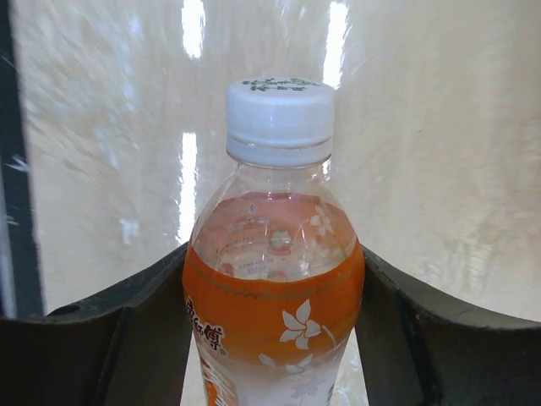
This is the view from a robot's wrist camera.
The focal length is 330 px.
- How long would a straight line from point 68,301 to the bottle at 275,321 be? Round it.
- ~9 inches
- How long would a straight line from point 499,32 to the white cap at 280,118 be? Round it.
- ~8 inches
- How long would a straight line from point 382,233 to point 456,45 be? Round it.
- ~5 inches
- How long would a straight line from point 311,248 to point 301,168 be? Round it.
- ~1 inch
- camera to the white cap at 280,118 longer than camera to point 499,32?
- No
